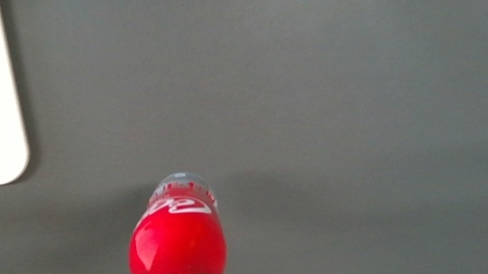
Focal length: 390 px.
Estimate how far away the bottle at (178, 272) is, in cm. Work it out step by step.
True size ~ 3.9 cm
Endpoints: (132, 272), (222, 272)
Size in pixels = 222 - 132 = 90 px
Depth = focal length * true size / size in pixels = 390 * 3.9 / 90 = 16.9 cm
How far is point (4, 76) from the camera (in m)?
0.381
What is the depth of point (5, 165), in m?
0.397
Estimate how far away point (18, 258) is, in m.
0.418
